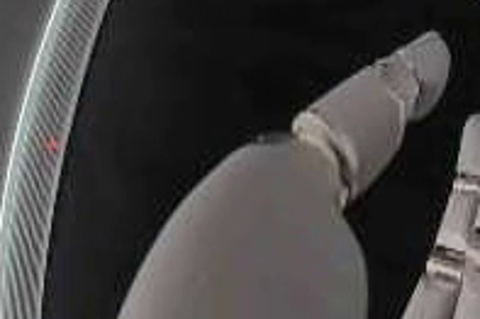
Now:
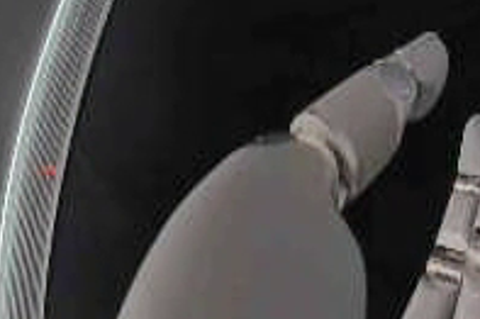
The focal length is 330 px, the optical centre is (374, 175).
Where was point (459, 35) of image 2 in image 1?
[459, 29]
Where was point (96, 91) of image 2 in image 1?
[98, 68]
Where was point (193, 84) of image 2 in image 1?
[196, 63]
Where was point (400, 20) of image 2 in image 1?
[401, 9]
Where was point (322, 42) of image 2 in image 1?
[325, 27]
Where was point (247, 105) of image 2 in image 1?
[249, 86]
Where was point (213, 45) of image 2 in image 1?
[216, 26]
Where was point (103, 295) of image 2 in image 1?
[103, 270]
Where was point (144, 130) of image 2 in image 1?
[147, 107]
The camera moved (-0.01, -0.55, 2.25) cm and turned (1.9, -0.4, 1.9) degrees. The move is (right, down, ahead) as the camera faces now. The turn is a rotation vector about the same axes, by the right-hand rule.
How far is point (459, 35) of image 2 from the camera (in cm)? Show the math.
Same point in image 1: (459, 29)
Lens distortion: too large to triangulate
Depth by eye ≈ 66.1 cm
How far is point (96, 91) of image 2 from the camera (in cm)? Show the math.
Same point in image 1: (98, 68)
Lens distortion: too large to triangulate
Depth by eye ≈ 107.7 cm
